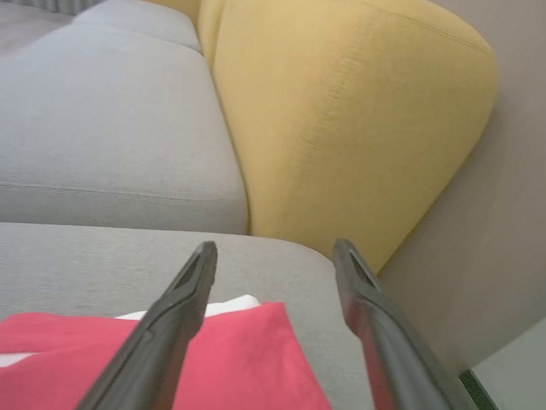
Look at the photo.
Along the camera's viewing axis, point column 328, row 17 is 41.4 cm out.
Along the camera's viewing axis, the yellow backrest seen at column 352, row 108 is 38.6 cm out.
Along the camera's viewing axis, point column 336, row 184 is 44.3 cm out.
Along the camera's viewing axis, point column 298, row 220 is 48.2 cm out.
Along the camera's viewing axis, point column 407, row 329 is 6.8 cm out.
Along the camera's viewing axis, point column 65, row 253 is 28.3 cm out.
